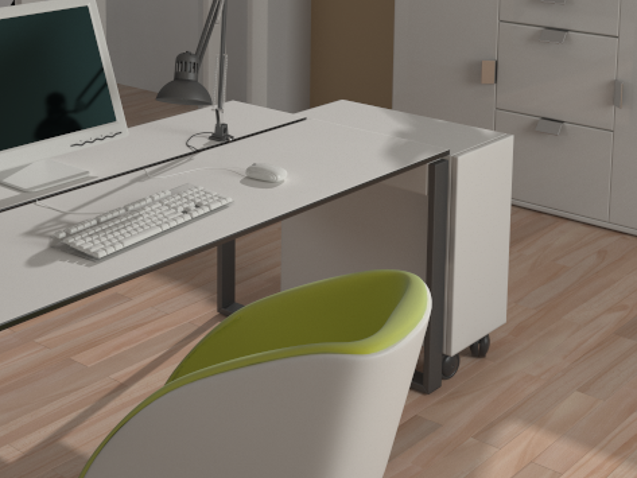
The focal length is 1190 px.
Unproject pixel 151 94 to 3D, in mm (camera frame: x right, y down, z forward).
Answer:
(-741, -628, 5235)

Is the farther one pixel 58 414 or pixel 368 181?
pixel 58 414

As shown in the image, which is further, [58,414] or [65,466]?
[58,414]

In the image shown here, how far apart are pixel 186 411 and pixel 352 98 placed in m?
3.98

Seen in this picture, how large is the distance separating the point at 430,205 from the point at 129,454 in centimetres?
144

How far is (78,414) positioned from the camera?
10.9 ft

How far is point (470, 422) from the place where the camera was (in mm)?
3346

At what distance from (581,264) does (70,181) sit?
2.16 metres

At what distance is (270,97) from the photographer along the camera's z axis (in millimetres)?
5907

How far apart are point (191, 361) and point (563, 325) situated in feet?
6.17

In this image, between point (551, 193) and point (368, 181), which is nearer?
point (368, 181)

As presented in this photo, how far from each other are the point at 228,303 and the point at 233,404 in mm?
1983

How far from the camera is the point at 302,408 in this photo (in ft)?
6.28

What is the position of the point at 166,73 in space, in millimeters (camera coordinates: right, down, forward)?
(-682, -731, 5277)

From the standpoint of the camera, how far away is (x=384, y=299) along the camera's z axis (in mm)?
2179

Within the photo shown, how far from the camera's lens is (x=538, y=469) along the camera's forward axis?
10.3 ft

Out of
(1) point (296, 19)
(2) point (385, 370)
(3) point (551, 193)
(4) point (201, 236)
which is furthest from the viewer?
(1) point (296, 19)

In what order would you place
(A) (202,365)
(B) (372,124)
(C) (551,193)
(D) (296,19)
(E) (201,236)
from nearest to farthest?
(A) (202,365), (E) (201,236), (B) (372,124), (C) (551,193), (D) (296,19)

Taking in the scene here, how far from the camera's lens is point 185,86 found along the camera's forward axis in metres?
2.81

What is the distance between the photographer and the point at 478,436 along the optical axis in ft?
10.8

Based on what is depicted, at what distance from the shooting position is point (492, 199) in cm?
347

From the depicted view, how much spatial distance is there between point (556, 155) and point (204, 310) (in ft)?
5.43

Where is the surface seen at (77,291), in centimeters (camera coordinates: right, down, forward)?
(-46, 10, 231)
